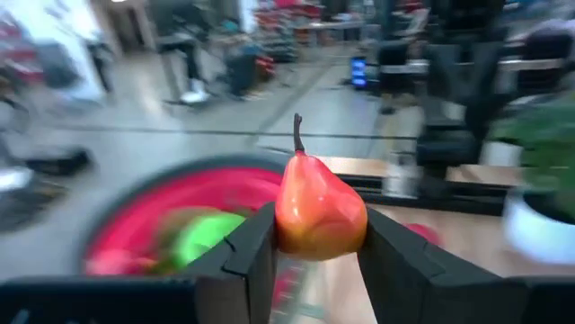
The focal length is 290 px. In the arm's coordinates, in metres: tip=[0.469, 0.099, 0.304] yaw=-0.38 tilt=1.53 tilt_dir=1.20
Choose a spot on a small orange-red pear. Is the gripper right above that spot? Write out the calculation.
Small orange-red pear: pixel (319, 209)
Going straight down, the gripper lands at: (316, 215)
Error right in the picture ≈ 0.000 m
Error up in the picture ≈ -0.021 m, after correcting for the viewing angle (in raw pixels, the point is above the landing spot)
Picture right, in the arm's axes = (cos(yaw), sin(yaw)) = (cos(-0.38), sin(-0.38)) = (0.929, -0.371)
Picture up, in the arm's axes = (-sin(yaw), cos(yaw)) = (0.371, 0.929)
Move = error right * picture right + error up * picture up = 0.000 * (0.929, -0.371) + (-0.021) * (0.371, 0.929) = (-0.008, -0.020) m
Target = tip + move = (0.469, 0.099) + (-0.008, -0.020) = (0.461, 0.079) m
Length of the move = sqrt((-0.008)^2 + (-0.020)^2) = 0.022 m
Lined up (within 0.02 m)? 0.022 >= 0.02, so no
